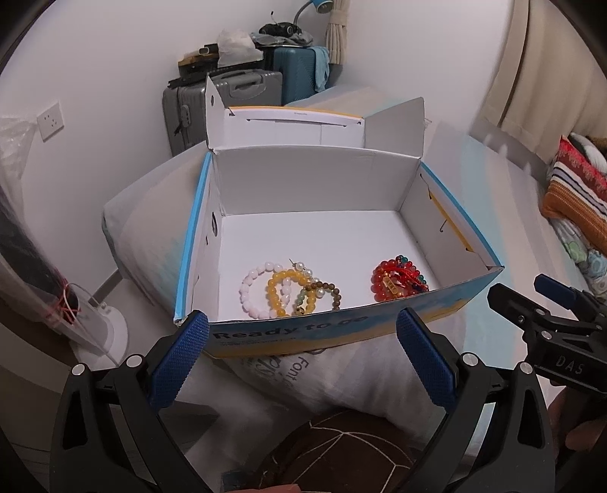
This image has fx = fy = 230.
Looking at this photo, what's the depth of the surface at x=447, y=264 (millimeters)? 305 mm
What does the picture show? An open cardboard box with beaded bracelets inside sits on a bed, with suitcases in the background and gripper jaws in front.
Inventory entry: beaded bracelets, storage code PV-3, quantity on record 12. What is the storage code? The storage code is PV-3.
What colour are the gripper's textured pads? Dark blue
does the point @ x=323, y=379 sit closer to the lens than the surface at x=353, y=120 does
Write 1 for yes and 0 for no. 1
